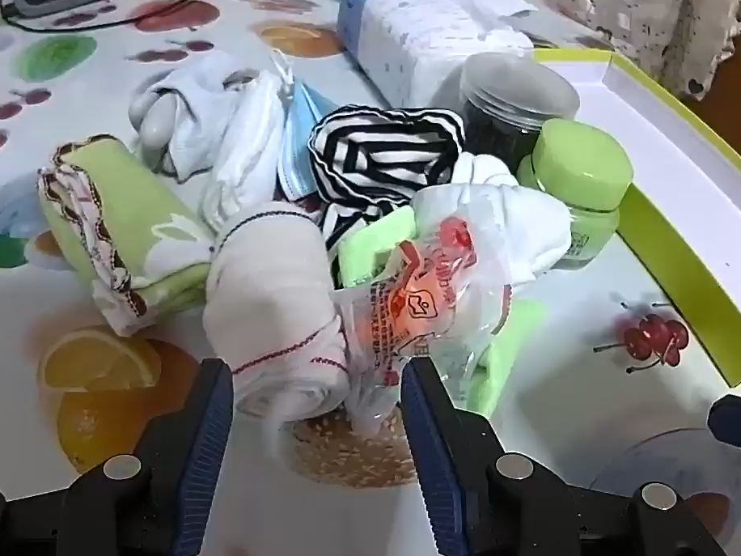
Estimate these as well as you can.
Between the striped cloth @ (x=381, y=163) and the white rolled cloth @ (x=276, y=316), the distance is ninety-seven millimetres.
For the white rolled cloth @ (x=276, y=316), the width is forty-six millimetres.
The depth at the dark jar is two hundred thirty-five millimetres.
Between the striped cloth @ (x=381, y=163) and the white rolled cloth @ (x=276, y=316), the one more in the foreground is the white rolled cloth.
From the lens, the green towel roll is about one hundred ninety-nine millimetres away.
Of the red-printed plastic bag and the tissue pack, the one with the larger depth is the tissue pack.
